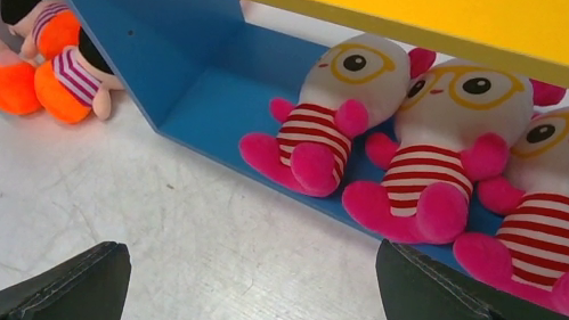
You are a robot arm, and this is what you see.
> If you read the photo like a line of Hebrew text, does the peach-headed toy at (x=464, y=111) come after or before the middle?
Before.
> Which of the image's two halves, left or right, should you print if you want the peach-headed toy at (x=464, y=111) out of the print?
Left.
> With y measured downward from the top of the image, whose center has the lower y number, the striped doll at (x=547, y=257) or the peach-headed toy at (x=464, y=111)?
The peach-headed toy.
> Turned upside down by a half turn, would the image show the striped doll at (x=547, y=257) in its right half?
No.
